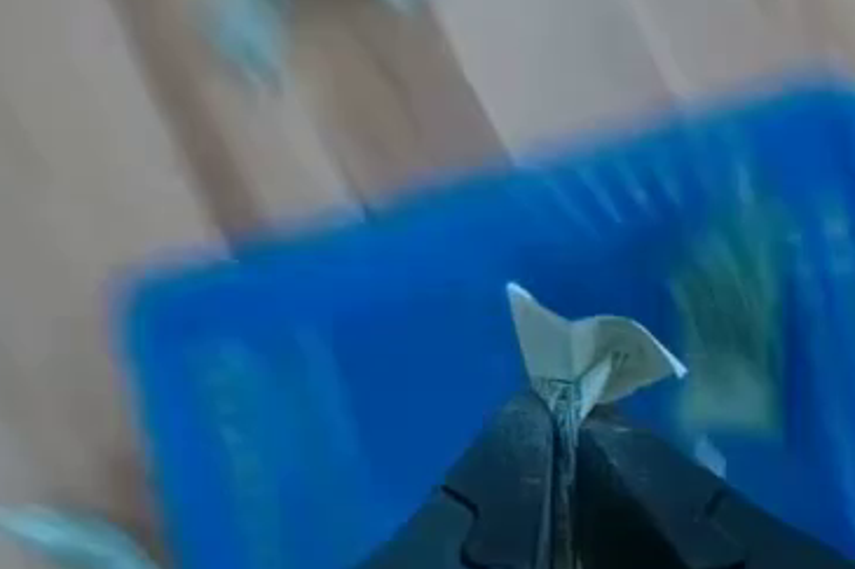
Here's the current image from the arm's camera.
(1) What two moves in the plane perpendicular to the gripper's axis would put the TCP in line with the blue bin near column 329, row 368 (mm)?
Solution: The gripper should go 53 mm to the left and 33 mm down.
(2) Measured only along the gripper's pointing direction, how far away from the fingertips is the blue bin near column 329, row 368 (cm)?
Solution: 8.2 cm ahead.
